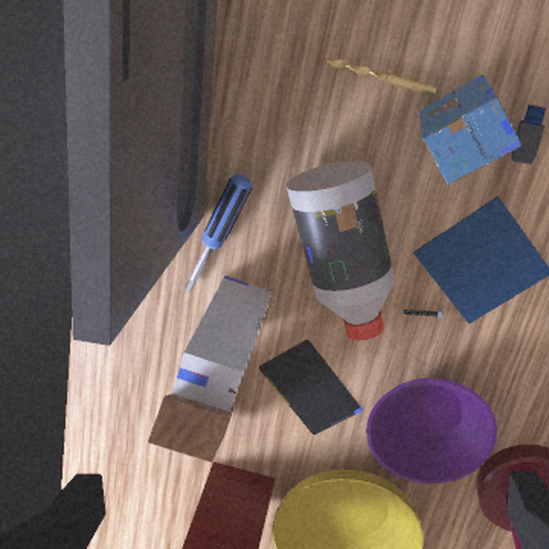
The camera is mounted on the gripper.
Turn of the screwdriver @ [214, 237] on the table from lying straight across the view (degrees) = 64°
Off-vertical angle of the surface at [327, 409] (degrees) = 90°
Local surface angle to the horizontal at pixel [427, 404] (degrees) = 0°
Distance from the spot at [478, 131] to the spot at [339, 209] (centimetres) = 10.7cm
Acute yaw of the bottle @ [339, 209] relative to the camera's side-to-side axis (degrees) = 75°
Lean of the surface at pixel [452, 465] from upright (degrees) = 35°
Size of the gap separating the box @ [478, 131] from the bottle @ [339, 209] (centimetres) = 4.6cm
